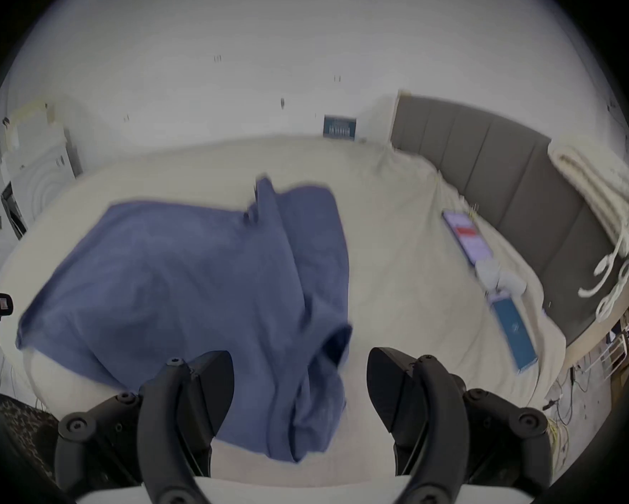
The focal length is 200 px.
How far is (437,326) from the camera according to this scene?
0.752 feet

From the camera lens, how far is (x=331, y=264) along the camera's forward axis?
0.896 ft

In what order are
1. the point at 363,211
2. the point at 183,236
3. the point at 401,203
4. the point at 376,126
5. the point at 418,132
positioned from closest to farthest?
the point at 183,236 → the point at 363,211 → the point at 401,203 → the point at 418,132 → the point at 376,126

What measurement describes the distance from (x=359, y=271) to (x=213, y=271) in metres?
0.207

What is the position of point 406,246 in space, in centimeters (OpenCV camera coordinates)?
(16.1, -1.1, 33.4)

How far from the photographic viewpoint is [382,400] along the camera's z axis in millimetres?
81

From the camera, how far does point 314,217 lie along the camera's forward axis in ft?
1.095

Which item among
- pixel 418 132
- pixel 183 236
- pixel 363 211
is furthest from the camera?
pixel 418 132

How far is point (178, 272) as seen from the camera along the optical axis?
0.811 ft

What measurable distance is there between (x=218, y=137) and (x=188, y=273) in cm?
101.3

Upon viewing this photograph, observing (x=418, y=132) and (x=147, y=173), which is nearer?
(x=147, y=173)

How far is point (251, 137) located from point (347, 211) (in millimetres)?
885

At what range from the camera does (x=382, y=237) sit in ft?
1.131

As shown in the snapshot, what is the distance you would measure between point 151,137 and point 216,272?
1.233m

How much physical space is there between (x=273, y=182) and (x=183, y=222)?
0.232m

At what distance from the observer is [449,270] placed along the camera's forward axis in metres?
0.302

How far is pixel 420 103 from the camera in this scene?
0.633 metres

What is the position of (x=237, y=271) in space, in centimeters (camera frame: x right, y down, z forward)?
(-10.4, 2.6, 25.9)

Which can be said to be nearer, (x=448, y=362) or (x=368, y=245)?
(x=448, y=362)

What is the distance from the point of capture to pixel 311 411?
5.79 inches

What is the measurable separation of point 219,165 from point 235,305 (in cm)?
50.5

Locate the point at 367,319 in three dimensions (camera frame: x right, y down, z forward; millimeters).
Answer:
(66, 82, 237)

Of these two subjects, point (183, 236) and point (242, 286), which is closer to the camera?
point (242, 286)
